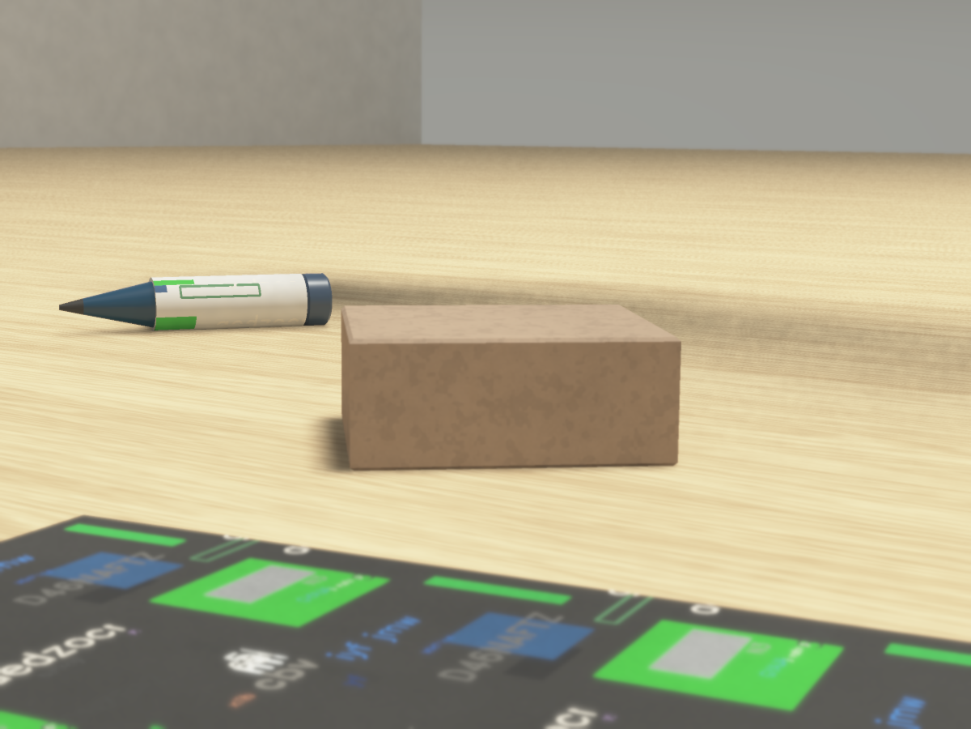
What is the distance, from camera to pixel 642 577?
246 mm

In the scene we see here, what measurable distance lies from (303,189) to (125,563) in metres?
1.50

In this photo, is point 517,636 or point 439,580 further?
point 439,580

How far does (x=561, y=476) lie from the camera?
31.6cm

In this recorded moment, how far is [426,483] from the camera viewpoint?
31.0 cm

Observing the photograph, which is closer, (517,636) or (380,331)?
(517,636)

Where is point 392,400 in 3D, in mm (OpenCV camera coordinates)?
(-18, 7, 318)

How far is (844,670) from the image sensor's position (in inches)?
6.86

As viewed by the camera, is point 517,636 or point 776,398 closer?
point 517,636

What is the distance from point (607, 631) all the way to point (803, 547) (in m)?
0.09

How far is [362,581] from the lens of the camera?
0.21 meters

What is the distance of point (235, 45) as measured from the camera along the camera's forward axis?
4.80 meters

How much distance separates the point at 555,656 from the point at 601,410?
148 mm

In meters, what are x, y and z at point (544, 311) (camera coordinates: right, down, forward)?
(0.014, -0.012, 0.366)

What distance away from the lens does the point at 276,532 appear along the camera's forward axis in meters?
0.27

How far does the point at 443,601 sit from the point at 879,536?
4.08 inches

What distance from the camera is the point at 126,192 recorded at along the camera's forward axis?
157.4 centimetres
